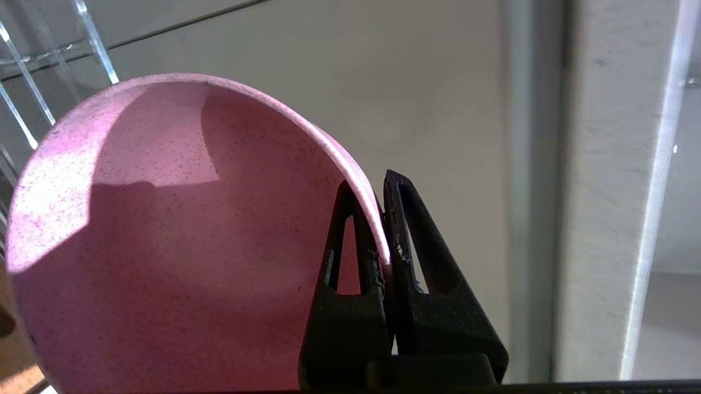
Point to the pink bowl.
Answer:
[164,235]

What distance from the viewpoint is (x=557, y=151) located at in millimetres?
210

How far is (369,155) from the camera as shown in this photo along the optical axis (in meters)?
0.245

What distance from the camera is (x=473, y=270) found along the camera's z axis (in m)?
0.258
